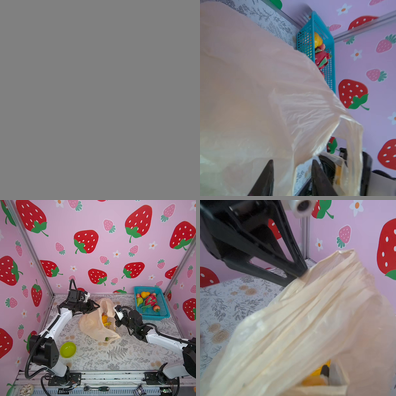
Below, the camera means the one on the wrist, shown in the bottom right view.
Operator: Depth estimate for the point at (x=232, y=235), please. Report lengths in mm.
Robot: 120 millimetres
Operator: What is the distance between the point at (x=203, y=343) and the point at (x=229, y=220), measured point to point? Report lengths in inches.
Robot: 14.4 inches
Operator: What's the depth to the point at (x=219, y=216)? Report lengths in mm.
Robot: 115 millimetres
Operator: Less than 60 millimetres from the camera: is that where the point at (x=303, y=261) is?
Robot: no
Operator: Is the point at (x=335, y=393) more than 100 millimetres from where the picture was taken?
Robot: no
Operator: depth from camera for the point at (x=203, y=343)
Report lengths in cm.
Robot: 39.2 centimetres
